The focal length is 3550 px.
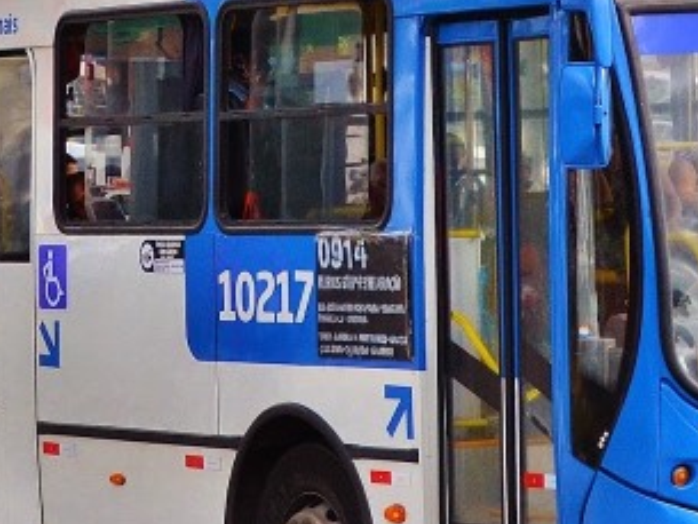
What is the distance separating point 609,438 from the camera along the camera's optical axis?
1085 centimetres

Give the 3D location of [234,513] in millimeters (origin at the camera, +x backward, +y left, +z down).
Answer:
(-12693, 409, 900)

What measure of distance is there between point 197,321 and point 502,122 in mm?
1950

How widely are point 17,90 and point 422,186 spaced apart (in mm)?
2911

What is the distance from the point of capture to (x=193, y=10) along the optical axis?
13074mm

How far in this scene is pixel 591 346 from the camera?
1092 cm

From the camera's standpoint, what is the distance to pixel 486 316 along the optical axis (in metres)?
11.5

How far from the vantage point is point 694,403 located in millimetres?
10742

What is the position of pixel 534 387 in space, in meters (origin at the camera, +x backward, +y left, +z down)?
(-11.21, -0.58, 0.40)

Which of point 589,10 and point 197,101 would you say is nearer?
point 589,10

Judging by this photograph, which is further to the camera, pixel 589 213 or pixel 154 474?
pixel 154 474

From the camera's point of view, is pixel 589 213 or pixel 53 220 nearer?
pixel 589 213

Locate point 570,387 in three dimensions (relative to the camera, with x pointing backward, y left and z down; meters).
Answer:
(-10.97, -0.68, 0.39)

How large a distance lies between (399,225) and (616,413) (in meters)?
1.33

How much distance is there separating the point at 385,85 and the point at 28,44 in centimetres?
254

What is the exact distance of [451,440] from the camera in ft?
38.2

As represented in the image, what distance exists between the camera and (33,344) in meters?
13.9

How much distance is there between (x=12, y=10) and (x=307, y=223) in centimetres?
242

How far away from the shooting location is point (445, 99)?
1169cm

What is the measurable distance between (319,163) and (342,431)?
0.94 metres

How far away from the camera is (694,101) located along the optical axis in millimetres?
10895
